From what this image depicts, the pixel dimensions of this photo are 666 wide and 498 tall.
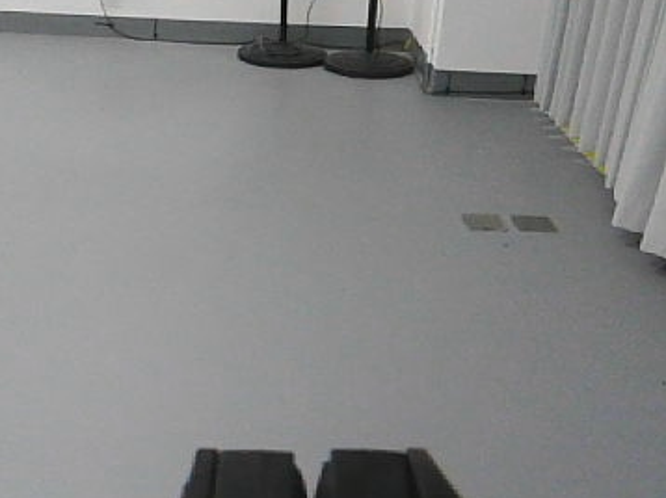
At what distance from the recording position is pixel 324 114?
3340mm

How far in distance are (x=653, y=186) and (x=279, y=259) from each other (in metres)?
0.943

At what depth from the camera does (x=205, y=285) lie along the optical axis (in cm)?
208.7

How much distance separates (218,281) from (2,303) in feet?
1.542

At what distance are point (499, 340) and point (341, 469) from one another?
1845 mm

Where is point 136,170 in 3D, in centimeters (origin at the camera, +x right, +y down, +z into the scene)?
(-58.5, -23.6, 273.6)

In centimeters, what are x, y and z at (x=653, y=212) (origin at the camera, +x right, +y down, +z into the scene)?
(77.0, -8.7, 224.5)

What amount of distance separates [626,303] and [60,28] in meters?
3.076

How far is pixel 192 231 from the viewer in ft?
7.694

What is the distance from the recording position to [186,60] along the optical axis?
3960 mm

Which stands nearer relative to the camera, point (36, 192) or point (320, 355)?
point (320, 355)

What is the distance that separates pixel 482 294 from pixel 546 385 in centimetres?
37.4

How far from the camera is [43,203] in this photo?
8.093 feet

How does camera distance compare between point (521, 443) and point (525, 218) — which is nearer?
point (521, 443)

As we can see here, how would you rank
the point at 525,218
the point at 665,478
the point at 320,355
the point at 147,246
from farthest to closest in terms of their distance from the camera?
the point at 525,218, the point at 147,246, the point at 320,355, the point at 665,478

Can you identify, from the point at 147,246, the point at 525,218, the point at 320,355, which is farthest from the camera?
the point at 525,218

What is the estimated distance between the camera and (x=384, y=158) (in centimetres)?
293.7

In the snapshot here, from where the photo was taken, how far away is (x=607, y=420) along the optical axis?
5.557 feet

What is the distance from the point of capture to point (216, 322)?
1.933 metres

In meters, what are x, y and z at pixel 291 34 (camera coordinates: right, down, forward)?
(-0.193, -0.983, 4.236)

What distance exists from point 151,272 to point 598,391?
1.017m

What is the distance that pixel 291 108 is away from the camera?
3.391m

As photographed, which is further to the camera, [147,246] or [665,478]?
[147,246]
